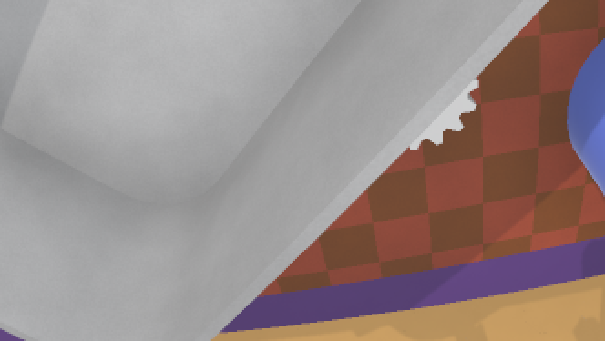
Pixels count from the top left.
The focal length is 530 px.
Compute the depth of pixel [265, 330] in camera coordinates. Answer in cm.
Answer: 64.0
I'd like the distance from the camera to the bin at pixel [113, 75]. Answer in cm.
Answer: 16.8
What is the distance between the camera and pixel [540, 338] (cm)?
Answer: 54.6
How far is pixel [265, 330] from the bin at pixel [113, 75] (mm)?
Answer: 527
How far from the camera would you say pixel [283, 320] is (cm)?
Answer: 24.7
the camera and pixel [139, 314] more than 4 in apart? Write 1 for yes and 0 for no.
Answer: 1
